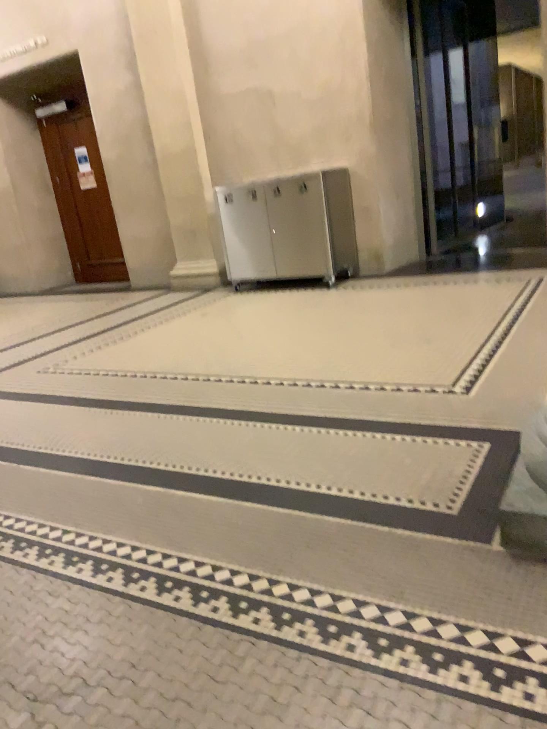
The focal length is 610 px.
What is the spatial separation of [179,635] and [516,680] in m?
0.76

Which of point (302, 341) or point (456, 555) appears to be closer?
point (456, 555)

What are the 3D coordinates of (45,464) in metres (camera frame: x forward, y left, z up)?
(2.59, 0.97, -0.46)

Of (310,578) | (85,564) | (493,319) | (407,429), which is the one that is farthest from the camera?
(493,319)

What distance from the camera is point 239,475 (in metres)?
2.22

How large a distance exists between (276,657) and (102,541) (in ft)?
2.66

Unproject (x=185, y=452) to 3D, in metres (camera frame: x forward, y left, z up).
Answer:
(2.49, 0.36, -0.39)

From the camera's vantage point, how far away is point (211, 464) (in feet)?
7.71

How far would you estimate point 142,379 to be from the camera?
3590 mm

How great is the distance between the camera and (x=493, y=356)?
3104 mm

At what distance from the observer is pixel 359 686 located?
1241 millimetres

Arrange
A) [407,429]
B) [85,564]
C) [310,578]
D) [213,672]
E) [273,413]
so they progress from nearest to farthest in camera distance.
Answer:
1. [213,672]
2. [310,578]
3. [85,564]
4. [407,429]
5. [273,413]

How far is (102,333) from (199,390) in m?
2.03

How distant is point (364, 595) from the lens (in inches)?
59.2

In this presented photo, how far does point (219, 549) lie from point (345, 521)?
1.27 ft

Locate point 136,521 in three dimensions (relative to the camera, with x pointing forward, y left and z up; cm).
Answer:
(203, 45, -55)

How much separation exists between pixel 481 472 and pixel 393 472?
0.29 meters

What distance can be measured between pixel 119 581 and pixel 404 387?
162cm

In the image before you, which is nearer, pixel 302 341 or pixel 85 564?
pixel 85 564

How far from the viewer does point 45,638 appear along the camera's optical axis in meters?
1.53

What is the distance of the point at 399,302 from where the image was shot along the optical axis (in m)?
4.66

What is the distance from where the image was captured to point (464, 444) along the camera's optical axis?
2.19 meters
